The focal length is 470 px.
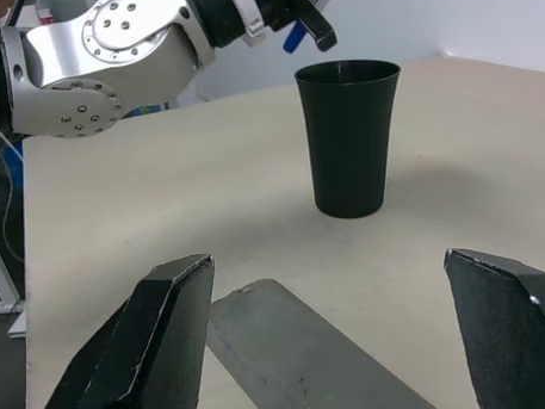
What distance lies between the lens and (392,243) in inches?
13.28

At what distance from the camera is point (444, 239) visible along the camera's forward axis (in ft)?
1.107

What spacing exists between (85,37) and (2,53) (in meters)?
0.043

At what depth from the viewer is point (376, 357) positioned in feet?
0.820

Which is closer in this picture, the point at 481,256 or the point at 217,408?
the point at 481,256

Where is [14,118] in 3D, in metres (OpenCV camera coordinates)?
(-0.142, -0.047, 0.259)

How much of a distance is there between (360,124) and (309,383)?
19.1 cm

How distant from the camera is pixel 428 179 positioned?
41.8cm

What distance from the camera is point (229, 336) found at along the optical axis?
9.39 inches

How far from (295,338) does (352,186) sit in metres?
0.160

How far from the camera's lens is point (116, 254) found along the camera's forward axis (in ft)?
1.194

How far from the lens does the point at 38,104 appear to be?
0.259m

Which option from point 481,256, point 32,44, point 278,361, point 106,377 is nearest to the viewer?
point 106,377

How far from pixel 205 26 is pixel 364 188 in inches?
6.63

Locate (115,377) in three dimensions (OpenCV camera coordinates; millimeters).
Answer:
(-21, 23, 62)

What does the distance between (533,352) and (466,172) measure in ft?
1.255

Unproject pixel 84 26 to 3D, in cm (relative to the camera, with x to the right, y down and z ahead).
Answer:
(-10.5, -9.9, 26.4)

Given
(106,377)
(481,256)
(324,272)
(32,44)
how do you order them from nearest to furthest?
(106,377) < (481,256) < (32,44) < (324,272)

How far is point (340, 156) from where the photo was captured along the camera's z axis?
1.144 feet

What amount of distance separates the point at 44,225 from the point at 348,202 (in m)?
0.269

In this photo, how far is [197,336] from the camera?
8.8 cm

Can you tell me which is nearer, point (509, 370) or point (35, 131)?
point (509, 370)

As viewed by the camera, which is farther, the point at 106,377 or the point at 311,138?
the point at 311,138
